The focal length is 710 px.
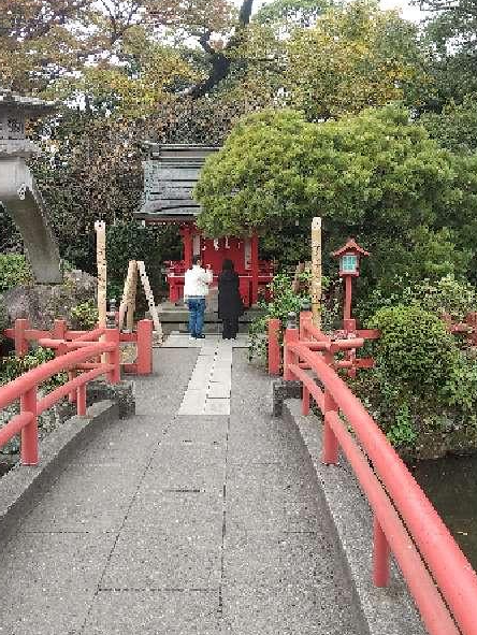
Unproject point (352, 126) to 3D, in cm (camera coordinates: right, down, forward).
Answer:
(233, -389, 1444)

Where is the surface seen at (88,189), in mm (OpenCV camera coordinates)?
(-4450, -3795, 20952)

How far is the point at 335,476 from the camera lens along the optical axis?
528 cm

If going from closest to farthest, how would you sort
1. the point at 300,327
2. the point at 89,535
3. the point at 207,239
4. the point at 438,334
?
the point at 89,535, the point at 300,327, the point at 438,334, the point at 207,239

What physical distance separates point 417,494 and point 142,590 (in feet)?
6.10

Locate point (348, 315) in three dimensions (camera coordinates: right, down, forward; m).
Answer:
(1.97, -0.04, 12.69)

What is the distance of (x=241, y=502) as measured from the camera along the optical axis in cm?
538

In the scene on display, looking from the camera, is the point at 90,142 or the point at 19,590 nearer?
the point at 19,590

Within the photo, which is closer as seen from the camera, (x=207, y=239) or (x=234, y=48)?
(x=207, y=239)

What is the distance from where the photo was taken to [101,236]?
11058mm

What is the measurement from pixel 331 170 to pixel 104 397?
23.7 ft

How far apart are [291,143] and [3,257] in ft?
20.6

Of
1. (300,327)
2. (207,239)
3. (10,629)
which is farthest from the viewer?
(207,239)

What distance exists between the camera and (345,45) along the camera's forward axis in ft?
68.0

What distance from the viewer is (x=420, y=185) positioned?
14123mm

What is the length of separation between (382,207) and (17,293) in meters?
7.37

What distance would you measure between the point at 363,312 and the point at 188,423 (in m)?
6.78

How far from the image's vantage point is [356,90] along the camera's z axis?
64.5ft

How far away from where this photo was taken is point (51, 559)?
4.32 metres

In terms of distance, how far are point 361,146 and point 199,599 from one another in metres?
11.7

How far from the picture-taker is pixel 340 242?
565 inches

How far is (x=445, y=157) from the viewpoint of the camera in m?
14.8

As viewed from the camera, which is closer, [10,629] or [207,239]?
[10,629]
